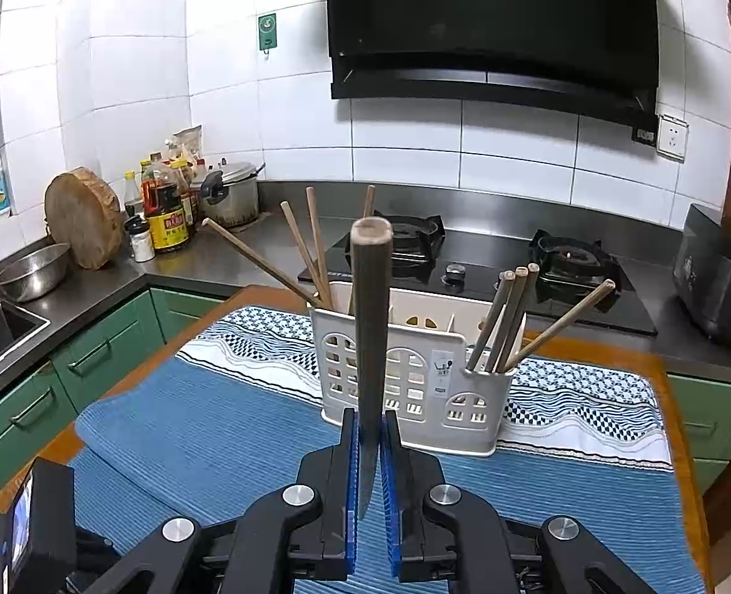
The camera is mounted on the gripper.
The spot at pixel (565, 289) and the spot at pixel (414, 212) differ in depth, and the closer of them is the spot at pixel (565, 289).
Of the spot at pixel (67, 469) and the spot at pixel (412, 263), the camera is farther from the spot at pixel (412, 263).
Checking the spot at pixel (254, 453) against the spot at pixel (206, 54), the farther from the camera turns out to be the spot at pixel (206, 54).
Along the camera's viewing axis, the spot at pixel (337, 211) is 120.2 cm out.
